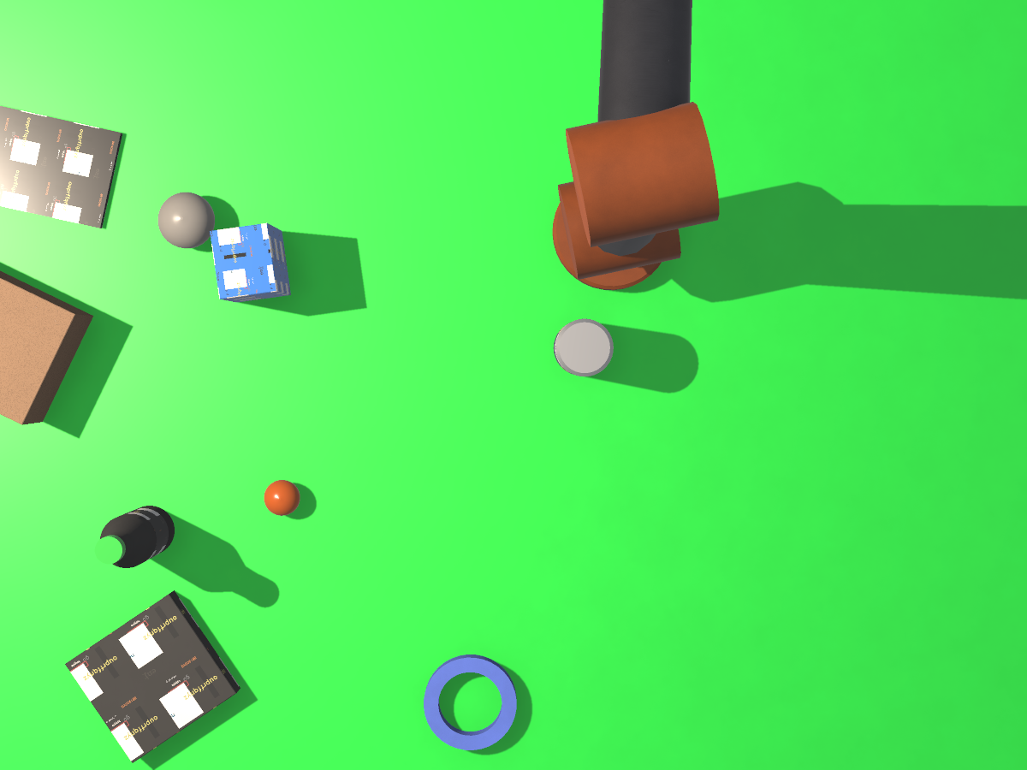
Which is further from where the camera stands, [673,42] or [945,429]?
[945,429]

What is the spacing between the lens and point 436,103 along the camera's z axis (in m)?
2.26

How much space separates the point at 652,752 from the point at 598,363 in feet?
1.61

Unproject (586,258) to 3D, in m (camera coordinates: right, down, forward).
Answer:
(0.079, -0.137, 2.042)

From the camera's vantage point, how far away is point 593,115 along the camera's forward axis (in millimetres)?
2259

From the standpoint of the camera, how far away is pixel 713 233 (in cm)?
226.2

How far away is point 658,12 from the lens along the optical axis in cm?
169.5

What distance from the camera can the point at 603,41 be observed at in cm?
171.9

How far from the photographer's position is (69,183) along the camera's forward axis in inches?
88.57

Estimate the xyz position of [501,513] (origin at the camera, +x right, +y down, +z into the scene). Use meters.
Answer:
(-0.015, 0.155, 2.267)

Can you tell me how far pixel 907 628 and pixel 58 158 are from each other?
1.17 m

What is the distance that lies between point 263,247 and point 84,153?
11.34 inches

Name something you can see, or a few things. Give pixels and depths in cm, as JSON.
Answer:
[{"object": "ball", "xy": [281, 497], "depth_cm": 222.4}, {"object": "bottle", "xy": [135, 536], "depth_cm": 209.9}]

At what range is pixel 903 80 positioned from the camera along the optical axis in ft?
7.41

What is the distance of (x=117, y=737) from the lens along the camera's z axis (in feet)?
7.33

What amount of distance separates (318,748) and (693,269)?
0.73 meters
